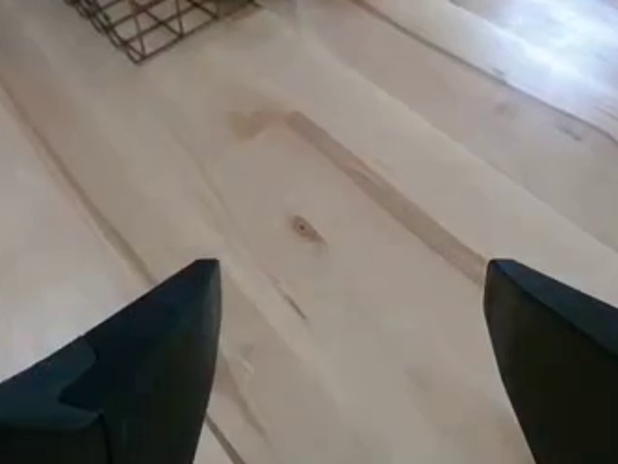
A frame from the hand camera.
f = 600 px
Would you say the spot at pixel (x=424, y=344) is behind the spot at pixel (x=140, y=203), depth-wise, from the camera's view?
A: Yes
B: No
B: No
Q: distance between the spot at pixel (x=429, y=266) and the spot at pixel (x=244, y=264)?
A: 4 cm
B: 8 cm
B: 8 cm
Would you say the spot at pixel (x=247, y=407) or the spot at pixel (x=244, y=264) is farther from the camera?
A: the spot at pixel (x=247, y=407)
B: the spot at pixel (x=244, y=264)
B: the spot at pixel (x=244, y=264)
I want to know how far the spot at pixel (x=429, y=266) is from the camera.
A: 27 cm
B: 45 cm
A: 27 cm
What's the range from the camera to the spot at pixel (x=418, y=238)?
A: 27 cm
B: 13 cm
A: 27 cm
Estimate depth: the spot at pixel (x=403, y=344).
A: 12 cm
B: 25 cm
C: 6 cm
B: 25 cm
